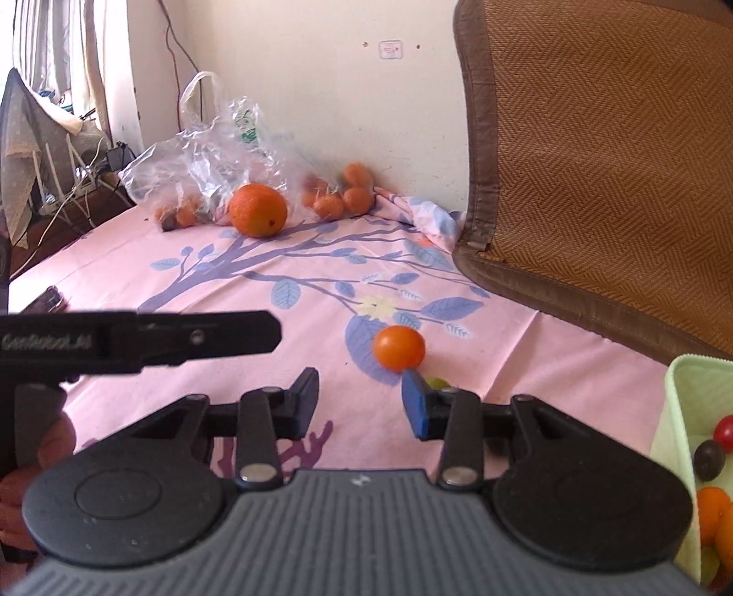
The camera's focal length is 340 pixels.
Is it more than 26 inches from the camera to the plastic bag located at 202,156? Format: JSON

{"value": false}

i need the depth for the pink bedsheet located at 138,275
Report lengths in inches. Format: JSON

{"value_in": 13.2}

Is the camera closer to the point at 402,317 than to the point at 320,179? Format: JSON

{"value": true}

How do the point at 538,504 and the point at 409,6 compare, which is closer to the camera? Format: JSON

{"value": "point at 538,504"}

What's the spatial distance between the plastic bag located at 202,156 and the pink bedsheet located at 138,275 (inches)? Format: JSON

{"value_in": 8.7}

